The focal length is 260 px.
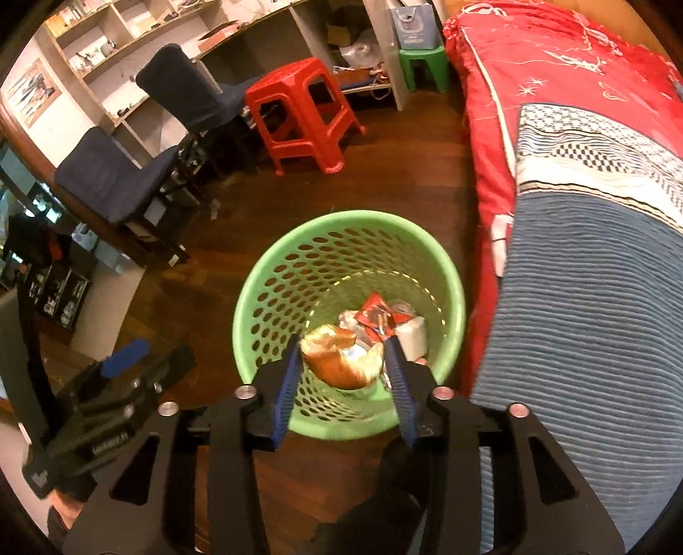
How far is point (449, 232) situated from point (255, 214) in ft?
2.637

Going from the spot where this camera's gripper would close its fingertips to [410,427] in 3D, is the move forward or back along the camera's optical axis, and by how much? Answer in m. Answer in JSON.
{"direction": "back", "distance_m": 0.062}

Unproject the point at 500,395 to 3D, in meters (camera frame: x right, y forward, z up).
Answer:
(0.093, 0.123, -0.071)

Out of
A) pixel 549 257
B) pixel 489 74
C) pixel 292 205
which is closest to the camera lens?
pixel 549 257

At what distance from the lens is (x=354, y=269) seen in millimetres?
430

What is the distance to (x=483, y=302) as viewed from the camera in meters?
0.183

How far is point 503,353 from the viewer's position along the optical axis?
13.9 centimetres

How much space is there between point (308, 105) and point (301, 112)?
1.63 inches

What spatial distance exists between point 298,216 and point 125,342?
1212 millimetres

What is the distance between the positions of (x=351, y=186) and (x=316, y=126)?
28.5 centimetres

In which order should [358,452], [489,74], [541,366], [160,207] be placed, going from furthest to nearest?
[160,207] → [358,452] → [489,74] → [541,366]

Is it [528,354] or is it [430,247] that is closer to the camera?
[528,354]

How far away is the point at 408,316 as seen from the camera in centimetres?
43.2

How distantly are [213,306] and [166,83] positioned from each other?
106.6 centimetres

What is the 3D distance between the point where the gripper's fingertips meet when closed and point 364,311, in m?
0.326

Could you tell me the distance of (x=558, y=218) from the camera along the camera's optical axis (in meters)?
0.151

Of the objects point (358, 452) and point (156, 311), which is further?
point (156, 311)

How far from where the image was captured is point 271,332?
0.359 m

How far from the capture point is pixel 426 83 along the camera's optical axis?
48.64 inches

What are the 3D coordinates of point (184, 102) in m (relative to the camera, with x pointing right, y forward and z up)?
(-0.766, 0.884, 0.837)

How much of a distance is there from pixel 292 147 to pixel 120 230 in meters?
1.062

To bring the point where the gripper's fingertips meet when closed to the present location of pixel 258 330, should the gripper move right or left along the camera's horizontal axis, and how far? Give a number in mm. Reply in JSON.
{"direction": "left", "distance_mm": 114}

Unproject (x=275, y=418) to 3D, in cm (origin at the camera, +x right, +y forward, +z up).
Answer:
(-2.1, 6.9, -4.3)

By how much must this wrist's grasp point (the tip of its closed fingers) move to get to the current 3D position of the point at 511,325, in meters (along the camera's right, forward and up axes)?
(0.109, 0.015, 0.004)

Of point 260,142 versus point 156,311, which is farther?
point 260,142

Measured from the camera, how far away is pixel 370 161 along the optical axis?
1.021 m

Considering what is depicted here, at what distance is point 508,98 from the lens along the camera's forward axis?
25.8 centimetres
